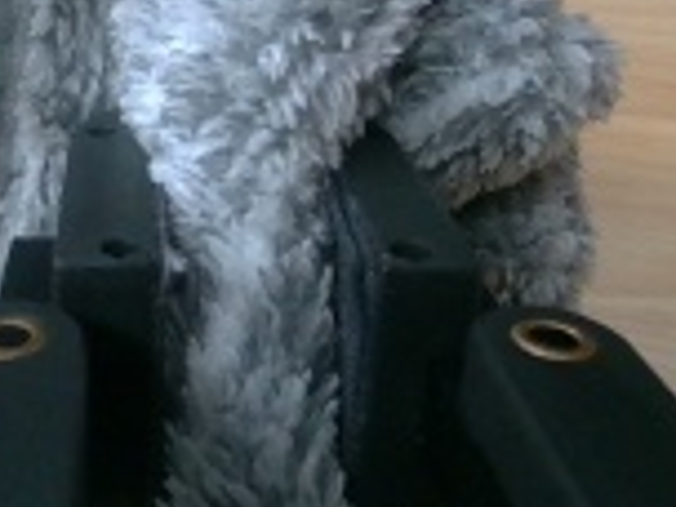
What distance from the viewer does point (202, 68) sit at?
0.09 metres

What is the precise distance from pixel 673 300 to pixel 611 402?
0.21 metres

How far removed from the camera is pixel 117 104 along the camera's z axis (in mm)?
94

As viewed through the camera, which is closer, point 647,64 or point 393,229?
point 393,229

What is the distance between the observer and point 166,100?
9.0 centimetres

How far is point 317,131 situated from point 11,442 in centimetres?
4.2

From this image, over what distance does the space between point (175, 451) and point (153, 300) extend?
0.054 ft

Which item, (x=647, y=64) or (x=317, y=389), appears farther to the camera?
(x=647, y=64)

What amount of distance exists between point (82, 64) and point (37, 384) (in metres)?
0.04

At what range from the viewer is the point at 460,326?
8.0cm

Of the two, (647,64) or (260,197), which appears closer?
(260,197)

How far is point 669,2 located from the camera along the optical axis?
0.33 metres

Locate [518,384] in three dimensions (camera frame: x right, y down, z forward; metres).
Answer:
(0.012, 0.009, 0.071)

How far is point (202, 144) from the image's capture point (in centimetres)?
8.9

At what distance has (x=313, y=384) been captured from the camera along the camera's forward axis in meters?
0.09

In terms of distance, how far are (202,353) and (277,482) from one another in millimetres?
12

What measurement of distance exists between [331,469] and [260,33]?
0.04m

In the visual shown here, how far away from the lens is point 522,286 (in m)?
0.10

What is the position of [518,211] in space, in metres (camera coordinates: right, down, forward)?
(0.018, -0.005, 0.104)

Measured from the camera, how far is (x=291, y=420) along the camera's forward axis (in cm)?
8.6

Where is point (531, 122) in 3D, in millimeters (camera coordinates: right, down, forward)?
(18, -13, 100)
